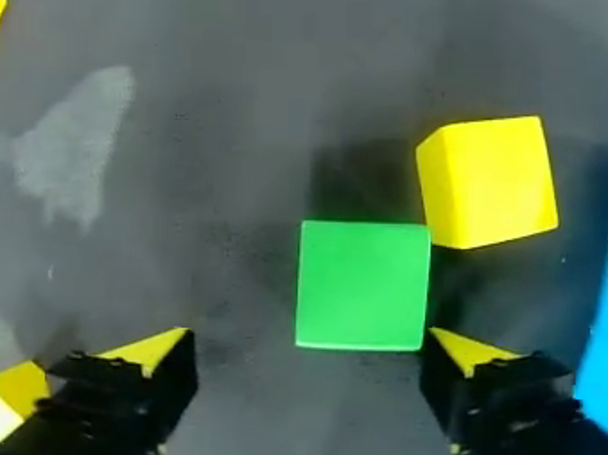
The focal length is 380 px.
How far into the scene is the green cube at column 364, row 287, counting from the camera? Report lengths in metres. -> 0.080 m
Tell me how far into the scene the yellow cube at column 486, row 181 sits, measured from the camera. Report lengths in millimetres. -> 82 mm
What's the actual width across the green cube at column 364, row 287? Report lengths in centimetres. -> 2.9 cm
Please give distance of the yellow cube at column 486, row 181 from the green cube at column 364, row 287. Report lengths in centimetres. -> 3.7 cm
